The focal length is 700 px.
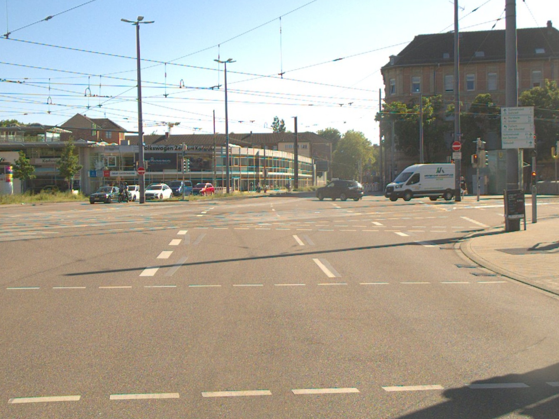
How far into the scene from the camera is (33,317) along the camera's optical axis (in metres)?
8.23

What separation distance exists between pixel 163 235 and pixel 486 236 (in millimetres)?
9366

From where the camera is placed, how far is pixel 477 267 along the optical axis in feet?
45.8

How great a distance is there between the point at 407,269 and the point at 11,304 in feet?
24.6

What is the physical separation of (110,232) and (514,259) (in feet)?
39.9

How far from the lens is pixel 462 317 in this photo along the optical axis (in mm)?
8477

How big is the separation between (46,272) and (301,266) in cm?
480

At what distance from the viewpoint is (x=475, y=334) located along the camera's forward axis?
7.57 metres

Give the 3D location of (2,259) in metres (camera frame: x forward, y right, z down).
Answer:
(14.42, -5.79, 1.00)

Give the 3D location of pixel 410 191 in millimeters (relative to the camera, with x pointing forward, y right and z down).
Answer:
(53108, 9799, -1298)

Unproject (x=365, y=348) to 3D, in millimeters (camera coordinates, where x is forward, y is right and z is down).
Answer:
(6846, 825, 1280)

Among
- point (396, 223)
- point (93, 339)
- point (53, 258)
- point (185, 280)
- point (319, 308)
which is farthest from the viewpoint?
point (396, 223)

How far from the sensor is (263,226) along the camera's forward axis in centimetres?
2421

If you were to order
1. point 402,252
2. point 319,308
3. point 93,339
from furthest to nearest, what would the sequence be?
point 402,252
point 319,308
point 93,339

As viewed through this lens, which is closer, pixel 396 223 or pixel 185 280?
pixel 185 280

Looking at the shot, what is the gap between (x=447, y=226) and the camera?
80.7 ft

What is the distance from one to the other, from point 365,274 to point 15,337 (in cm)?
711

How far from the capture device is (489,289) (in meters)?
11.1

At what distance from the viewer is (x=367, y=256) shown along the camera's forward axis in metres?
15.7

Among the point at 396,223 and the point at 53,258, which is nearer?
the point at 53,258

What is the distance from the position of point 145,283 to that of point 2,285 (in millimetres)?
2256

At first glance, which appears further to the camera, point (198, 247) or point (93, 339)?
point (198, 247)

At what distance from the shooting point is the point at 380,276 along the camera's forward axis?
40.3 feet
